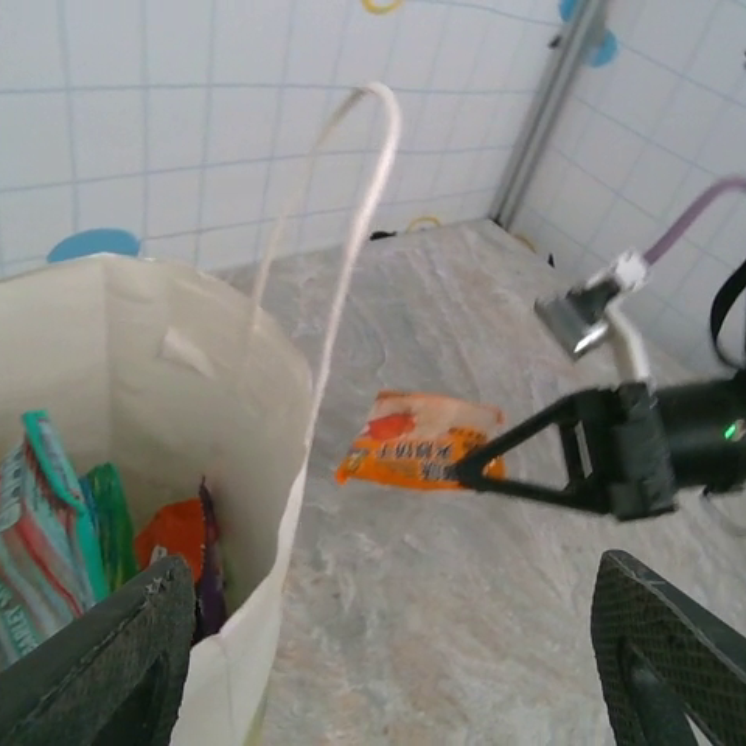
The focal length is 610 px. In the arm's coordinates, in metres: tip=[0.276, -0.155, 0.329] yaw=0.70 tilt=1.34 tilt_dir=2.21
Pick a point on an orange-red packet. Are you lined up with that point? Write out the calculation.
Orange-red packet: pixel (170, 536)
Going straight down, the gripper lands: below the picture
Gap right in the picture ~ -0.058 m
Gap up in the picture ~ 0.108 m
Picture right, in the arm's axes = (cos(yaw), sin(yaw)) = (cos(0.70), sin(0.70)) = (0.765, 0.644)
Picture up, in the arm's axes = (-sin(yaw), cos(yaw)) = (-0.644, 0.765)
Move = gap right * picture right + gap up * picture up = -0.058 * (0.765, 0.644) + 0.108 * (-0.644, 0.765) = (-0.114, 0.045) m
New position = tip + move = (0.276, -0.155) + (-0.114, 0.045) = (0.162, -0.110) m
Length of the move = sqrt((-0.114)**2 + 0.045**2) = 0.123 m
Lined up (within 0.02 m)? 0.123 >= 0.02, so no
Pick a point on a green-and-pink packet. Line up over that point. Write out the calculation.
Green-and-pink packet: pixel (14, 529)
Going straight down, the gripper lands: below the picture
Gap right in the picture ~ -0.103 m
Gap up in the picture ~ 0.073 m
Picture right, in the arm's axes = (cos(yaw), sin(yaw)) = (cos(0.70), sin(0.70)) = (0.765, 0.644)
Picture up, in the arm's axes = (-sin(yaw), cos(yaw)) = (-0.644, 0.765)
Move = gap right * picture right + gap up * picture up = -0.103 * (0.765, 0.644) + 0.073 * (-0.644, 0.765) = (-0.126, -0.010) m
New position = tip + move = (0.276, -0.155) + (-0.126, -0.010) = (0.150, -0.165) m
Length of the move = sqrt((-0.126)**2 + (-0.010)**2) = 0.126 m
Lined up before moving (within 0.02 m)? 0.126 >= 0.02, so no
